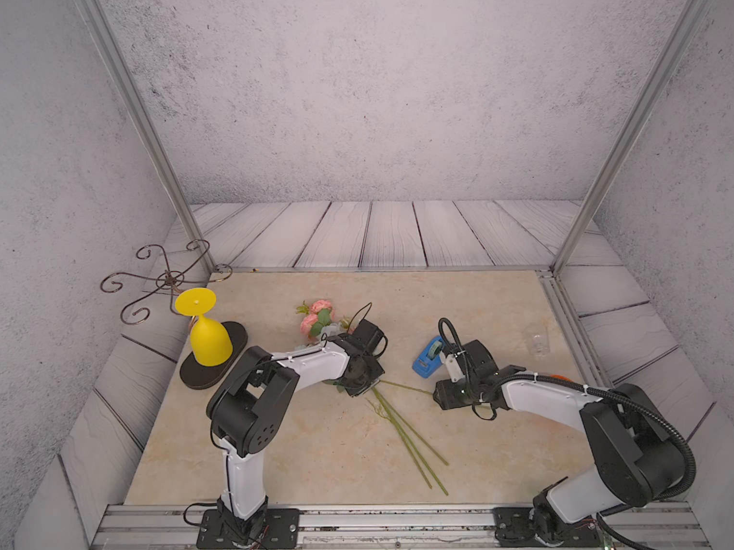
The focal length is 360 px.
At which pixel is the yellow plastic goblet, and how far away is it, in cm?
(209, 342), 77.0 cm
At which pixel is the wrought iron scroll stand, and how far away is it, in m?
(170, 279), 0.774 m
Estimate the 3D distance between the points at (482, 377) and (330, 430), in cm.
39.1
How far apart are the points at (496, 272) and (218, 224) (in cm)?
92.0
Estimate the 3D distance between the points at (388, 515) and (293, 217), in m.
0.84
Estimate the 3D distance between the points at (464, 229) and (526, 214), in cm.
18.8
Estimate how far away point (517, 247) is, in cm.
121.6
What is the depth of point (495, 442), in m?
0.86
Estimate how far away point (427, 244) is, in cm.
120.9
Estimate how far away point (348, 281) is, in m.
1.21
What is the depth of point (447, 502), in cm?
78.2
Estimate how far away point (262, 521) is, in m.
0.67
